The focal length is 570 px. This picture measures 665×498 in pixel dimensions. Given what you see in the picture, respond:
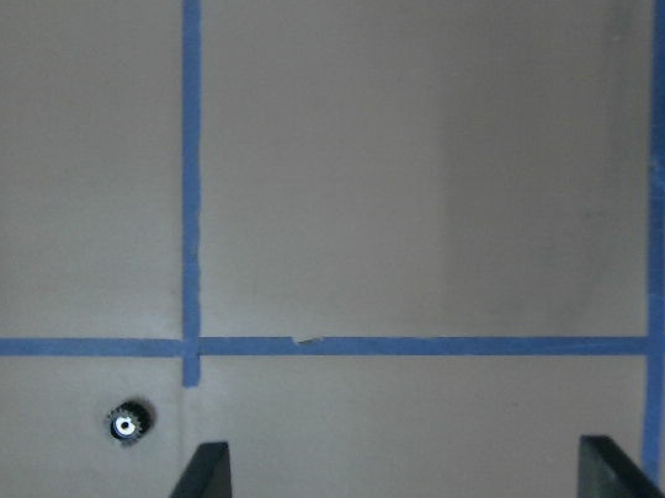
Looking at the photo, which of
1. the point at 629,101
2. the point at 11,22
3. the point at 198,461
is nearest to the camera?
the point at 198,461

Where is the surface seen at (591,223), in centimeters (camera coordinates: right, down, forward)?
(13.4, -1.3, 29.1)

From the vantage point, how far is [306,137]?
0.300 m

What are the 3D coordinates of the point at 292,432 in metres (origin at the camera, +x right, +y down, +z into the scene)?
(-0.021, 0.099, 0.310)

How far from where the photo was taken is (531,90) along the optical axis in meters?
0.290

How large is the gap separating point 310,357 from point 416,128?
0.133 meters

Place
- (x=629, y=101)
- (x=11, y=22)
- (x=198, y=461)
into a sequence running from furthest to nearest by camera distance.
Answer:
1. (x=11, y=22)
2. (x=629, y=101)
3. (x=198, y=461)

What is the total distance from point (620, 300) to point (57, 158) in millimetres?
306

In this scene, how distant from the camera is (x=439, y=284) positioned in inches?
11.78

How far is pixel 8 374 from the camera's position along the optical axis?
0.320 metres

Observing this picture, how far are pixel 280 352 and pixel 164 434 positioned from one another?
0.078m

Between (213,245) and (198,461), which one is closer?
(198,461)

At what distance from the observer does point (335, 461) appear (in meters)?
0.309

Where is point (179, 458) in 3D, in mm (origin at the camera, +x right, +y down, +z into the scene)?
(-83, 113, 315)

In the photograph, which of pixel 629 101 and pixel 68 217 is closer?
pixel 629 101

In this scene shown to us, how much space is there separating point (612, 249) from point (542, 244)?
3.6 cm

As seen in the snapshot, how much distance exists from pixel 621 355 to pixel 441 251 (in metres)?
0.109

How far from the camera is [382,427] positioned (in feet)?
1.003

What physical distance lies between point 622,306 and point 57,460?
0.315m

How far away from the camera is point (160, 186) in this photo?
307 millimetres

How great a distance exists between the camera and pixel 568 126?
0.950ft

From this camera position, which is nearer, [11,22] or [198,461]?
[198,461]

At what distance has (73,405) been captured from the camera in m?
0.318
